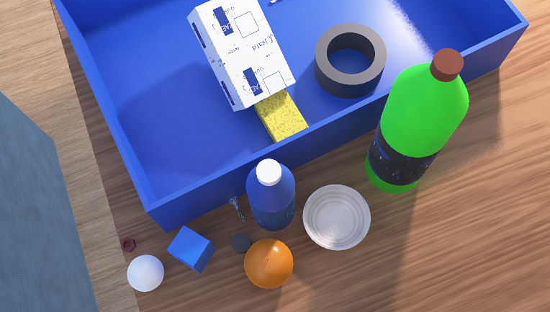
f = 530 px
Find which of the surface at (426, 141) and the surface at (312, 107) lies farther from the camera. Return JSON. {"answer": "surface at (312, 107)"}
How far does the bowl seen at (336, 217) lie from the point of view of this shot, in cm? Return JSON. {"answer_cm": 79.5}
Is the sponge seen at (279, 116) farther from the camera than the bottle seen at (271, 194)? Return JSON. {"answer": true}
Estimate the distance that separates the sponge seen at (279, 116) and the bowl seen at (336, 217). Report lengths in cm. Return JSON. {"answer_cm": 17.7}
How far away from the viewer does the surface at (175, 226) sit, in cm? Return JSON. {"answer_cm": 79.0}
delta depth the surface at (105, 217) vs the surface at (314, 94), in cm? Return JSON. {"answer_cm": 76.9}
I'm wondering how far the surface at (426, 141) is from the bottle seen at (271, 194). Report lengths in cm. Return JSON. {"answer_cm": 19.5}
